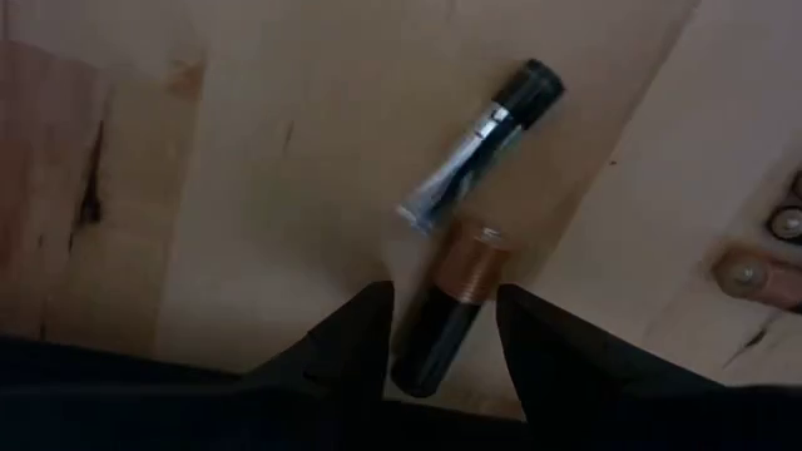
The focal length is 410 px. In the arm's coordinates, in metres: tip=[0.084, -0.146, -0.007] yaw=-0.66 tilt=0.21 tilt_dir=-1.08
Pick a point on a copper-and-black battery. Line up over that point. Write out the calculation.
Copper-and-black battery: at (446, 312)
Spot straight below the gripper: (441, 300)
Error right in the image ≈ 0.000 m
Error up in the image ≈ 0.000 m
Image right, in the arm's axes = (cos(yaw), sin(yaw)) = (cos(-0.66), sin(-0.66)) = (0.790, -0.613)
Image up, in the arm's axes = (-sin(yaw), cos(yaw)) = (0.613, 0.790)
Move = error right × image right + error up × image up = 0.000 × (0.790, -0.613) + 0.000 × (0.613, 0.790) = (0.000, 0.000) m
New position = tip + move = (0.084, -0.146) + (0.000, 0.000) = (0.084, -0.146) m
Length of the move = √(0.000² + 0.000²) = 0.000 m
Lined up before the move (within 0.02 m)? 0.000 < 0.02, so yes
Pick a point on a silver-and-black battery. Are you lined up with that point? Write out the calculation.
Silver-and-black battery: at (483, 143)
Spot straight below the gripper: (441, 300)
Error right in the image ≈ 0.007 m
Error up in the image ≈ 0.043 m
Image right, in the arm's axes = (cos(yaw), sin(yaw)) = (cos(-0.66), sin(-0.66)) = (0.790, -0.613)
Image up, in the arm's axes = (-sin(yaw), cos(yaw)) = (0.613, 0.790)
Move = error right × image right + error up × image up = 0.007 × (0.790, -0.613) + 0.043 × (0.613, 0.790) = (0.032, 0.030) m
New position = tip + move = (0.084, -0.146) + (0.032, 0.030) = (0.116, -0.116) m
Length of the move = √(0.032² + 0.030²) = 0.044 m
Lined up (within 0.02 m)? 0.044 ≥ 0.02, so no
